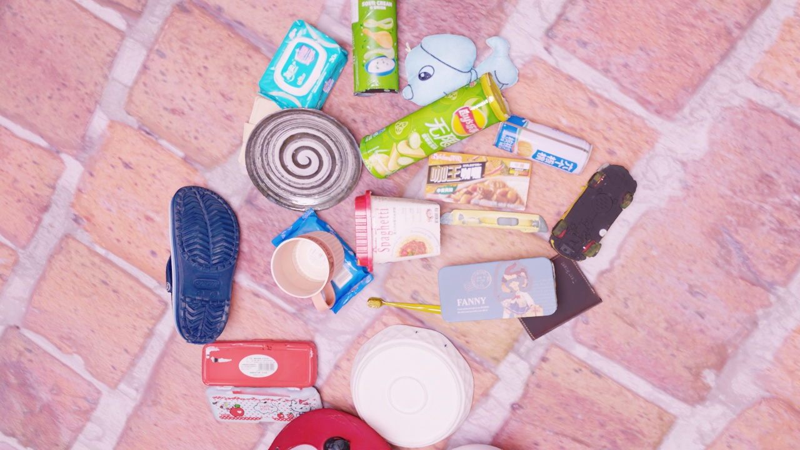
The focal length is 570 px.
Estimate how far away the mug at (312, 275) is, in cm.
83.3
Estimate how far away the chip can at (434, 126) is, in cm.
83.1
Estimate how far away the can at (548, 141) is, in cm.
83.4
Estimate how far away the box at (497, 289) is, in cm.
85.9
